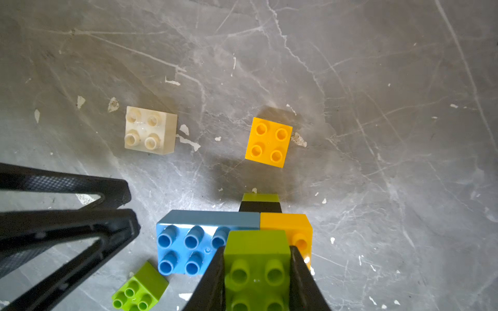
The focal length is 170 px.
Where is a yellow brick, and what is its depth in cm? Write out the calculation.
Position in the image: (269, 143)
Endpoints: (263, 163), (273, 122)
Size in pixels = √((273 − 263)² + (163 − 122)²) = 42 px
Real size ≈ 3.1 cm
Distance from the camera = focal length × real size ÷ size in pixels = 170 × 3.1 ÷ 42 = 12.5 cm
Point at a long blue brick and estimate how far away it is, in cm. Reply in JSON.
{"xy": [188, 242], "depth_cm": 10.4}
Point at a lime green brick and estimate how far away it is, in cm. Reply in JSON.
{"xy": [257, 271], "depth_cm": 7.8}
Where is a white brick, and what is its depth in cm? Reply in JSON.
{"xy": [151, 130], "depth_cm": 13.8}
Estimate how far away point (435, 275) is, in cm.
16.6
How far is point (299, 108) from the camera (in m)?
0.15
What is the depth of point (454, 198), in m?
0.16
